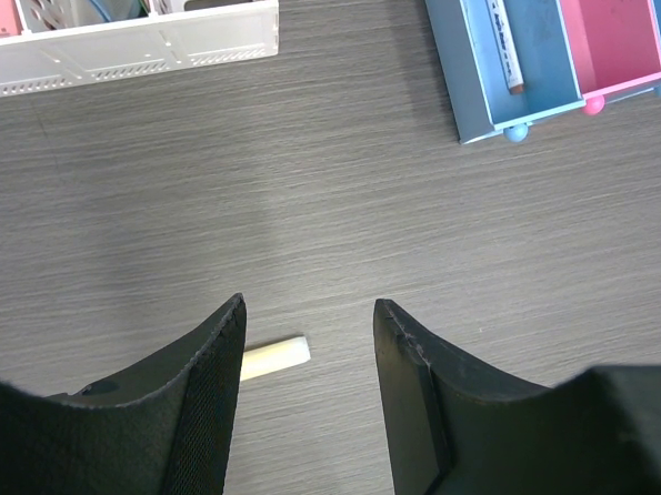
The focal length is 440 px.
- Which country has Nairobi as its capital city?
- Kenya
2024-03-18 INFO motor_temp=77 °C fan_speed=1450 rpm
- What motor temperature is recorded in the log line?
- The recorded motor temperature is 77 °C.
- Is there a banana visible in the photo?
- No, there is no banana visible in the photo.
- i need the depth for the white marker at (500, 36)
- It's about 38.9 cm away.
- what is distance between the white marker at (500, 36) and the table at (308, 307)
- 29.9 cm or so.
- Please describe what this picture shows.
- The picture shows a grey wood-grain surface viewed from above, with two dark gripper fingers near a pale stick-like object, a white basket at the upper left, and blue and pink open compartments at the upper right.
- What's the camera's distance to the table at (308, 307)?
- Approximately 39.8 cm.
